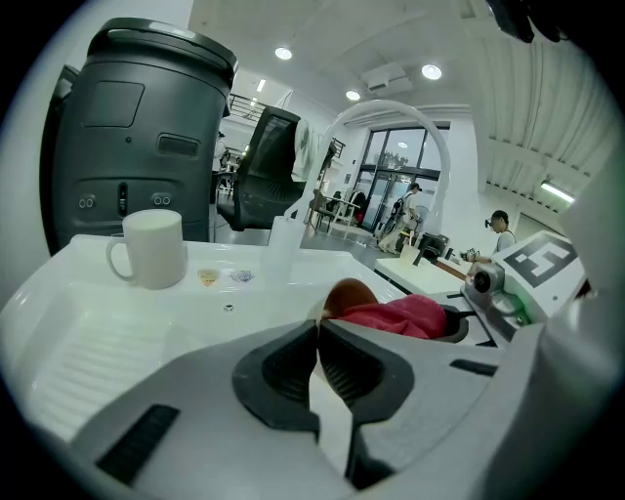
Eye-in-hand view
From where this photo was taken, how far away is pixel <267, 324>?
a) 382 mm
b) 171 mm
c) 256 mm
c

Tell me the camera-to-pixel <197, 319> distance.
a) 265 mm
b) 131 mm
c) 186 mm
c

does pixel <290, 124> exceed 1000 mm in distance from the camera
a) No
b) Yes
a

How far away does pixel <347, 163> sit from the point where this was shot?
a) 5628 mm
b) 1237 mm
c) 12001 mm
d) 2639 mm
a

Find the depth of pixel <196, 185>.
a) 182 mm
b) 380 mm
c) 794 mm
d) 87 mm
b

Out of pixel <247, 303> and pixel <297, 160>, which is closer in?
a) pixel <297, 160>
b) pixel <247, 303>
b

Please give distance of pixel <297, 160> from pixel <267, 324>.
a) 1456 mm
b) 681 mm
b

